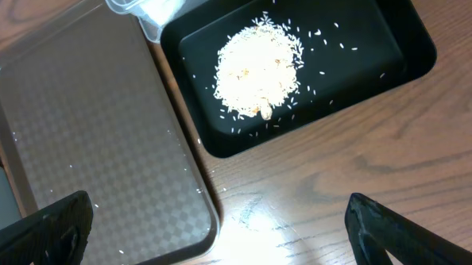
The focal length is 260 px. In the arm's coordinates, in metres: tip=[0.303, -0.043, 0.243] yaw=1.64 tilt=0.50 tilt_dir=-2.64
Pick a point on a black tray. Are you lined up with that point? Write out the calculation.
Black tray: at (366, 4)
Going straight down, the gripper lands at: (258, 151)
Offset right in the image ≈ 0.130 m
Offset up in the image ≈ 0.183 m
Image right, in the arm's axes = (cos(yaw), sin(yaw)) = (cos(1.64), sin(1.64)) = (-0.069, 0.998)
Image up, in the arm's axes = (-sin(yaw), cos(yaw)) = (-0.998, -0.069)
Move = offset right × image right + offset up × image up = 0.130 × (-0.069, 0.998) + 0.183 × (-0.998, -0.069) = (-0.192, 0.117) m
Goal = tip + move = (0.303, -0.043) + (-0.192, 0.117) = (0.111, 0.074) m
Distance to move = √((-0.192)² + 0.117²) = 0.225 m
Lined up (within 0.02 m)? 0.225 ≥ 0.02, so no
